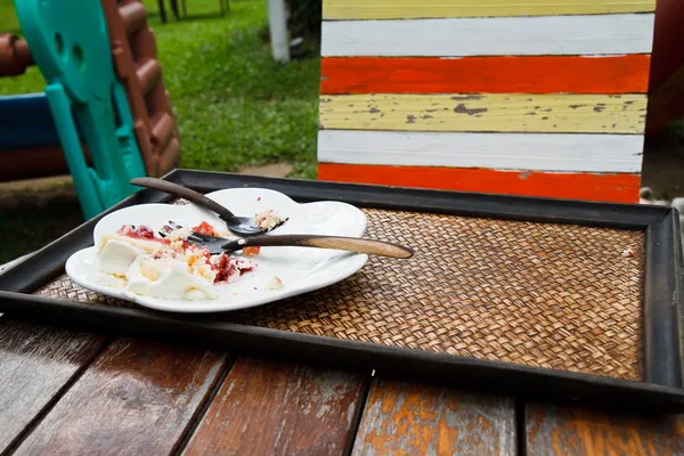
What is the distance between the camera and the silver fork?
A) 0.612 m
B) 1.052 m
A
What is the distance between the camera and the white plate?
A) 0.632 m
B) 0.449 m
A
What is the distance between the camera and the spoon?
A) 0.697 m
B) 1.209 m
A
What is the distance between the camera and the wooden plank at (490, 35)?
A) 0.983 m
B) 1.916 m
A
What is the distance between the camera and the point at (71, 345)?
A) 0.572 m
B) 1.096 m
A
